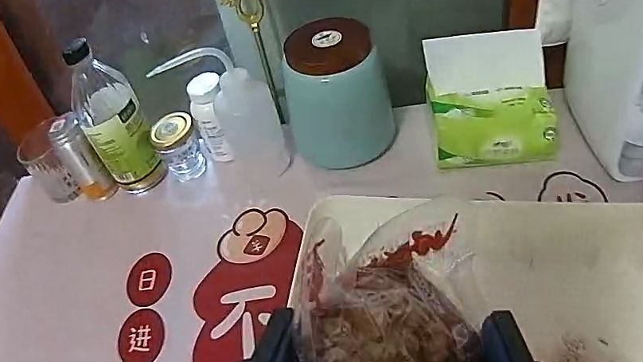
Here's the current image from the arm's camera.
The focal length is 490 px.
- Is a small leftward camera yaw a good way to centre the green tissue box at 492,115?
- no
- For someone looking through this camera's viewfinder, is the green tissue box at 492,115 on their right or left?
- right
